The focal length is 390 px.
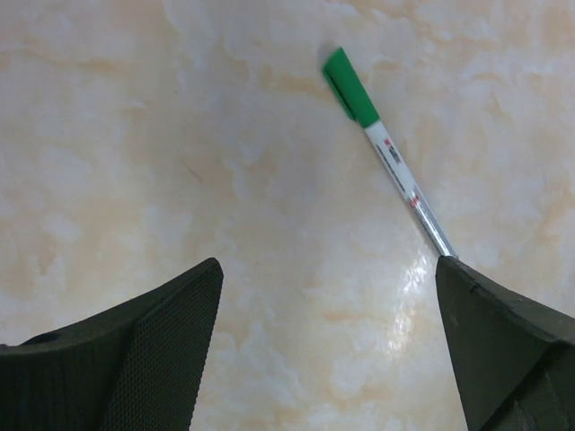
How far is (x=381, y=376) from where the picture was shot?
0.24 meters

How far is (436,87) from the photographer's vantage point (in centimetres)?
20.8

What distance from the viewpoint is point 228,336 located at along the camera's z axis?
0.23m

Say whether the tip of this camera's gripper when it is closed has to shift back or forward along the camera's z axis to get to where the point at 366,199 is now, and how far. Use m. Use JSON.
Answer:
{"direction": "forward", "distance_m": 0.071}

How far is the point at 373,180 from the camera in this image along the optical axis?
217 mm

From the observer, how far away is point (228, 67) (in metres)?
0.20

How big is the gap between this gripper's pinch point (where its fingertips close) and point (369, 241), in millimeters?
82

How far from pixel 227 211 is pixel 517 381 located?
0.543ft

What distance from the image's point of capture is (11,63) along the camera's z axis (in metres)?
0.20

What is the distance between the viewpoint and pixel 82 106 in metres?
0.20

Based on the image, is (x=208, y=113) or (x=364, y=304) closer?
(x=208, y=113)

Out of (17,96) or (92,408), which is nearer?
(92,408)

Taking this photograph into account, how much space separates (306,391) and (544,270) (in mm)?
170

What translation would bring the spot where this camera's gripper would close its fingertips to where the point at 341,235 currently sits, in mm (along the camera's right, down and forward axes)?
(16, -8, 74)

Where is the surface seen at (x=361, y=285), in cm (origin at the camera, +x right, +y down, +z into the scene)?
(4.5, 4.2, 22.9)

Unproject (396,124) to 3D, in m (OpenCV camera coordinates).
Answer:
(0.061, -0.051, 0.211)

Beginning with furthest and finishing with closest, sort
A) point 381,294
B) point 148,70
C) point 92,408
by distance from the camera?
point 381,294 → point 148,70 → point 92,408

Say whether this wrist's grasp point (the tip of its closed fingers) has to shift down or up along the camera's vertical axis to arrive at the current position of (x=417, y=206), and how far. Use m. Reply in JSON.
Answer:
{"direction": "up", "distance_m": 0.025}

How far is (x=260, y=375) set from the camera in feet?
0.78

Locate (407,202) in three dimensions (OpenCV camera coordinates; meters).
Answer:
(0.069, -0.007, 0.217)

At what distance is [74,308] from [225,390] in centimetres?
9.7

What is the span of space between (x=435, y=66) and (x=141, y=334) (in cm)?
19.6

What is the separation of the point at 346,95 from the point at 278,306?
12.5 cm

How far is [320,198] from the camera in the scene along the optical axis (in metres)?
0.22

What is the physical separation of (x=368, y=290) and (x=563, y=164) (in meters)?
0.14

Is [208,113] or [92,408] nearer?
[92,408]

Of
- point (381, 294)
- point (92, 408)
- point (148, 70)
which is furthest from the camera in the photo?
point (381, 294)
